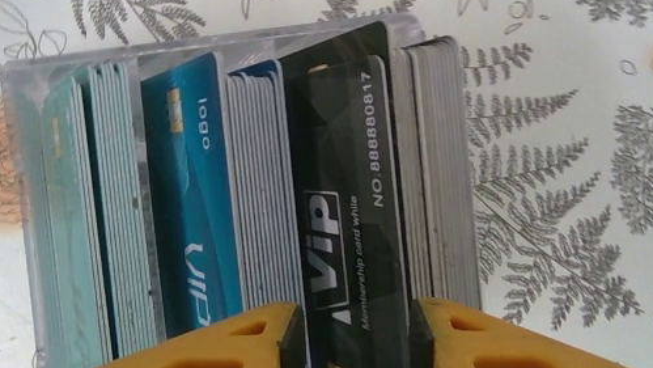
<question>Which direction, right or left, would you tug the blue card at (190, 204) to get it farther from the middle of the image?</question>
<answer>left</answer>
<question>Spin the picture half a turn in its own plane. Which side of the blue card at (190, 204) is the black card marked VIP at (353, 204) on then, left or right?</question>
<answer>left</answer>
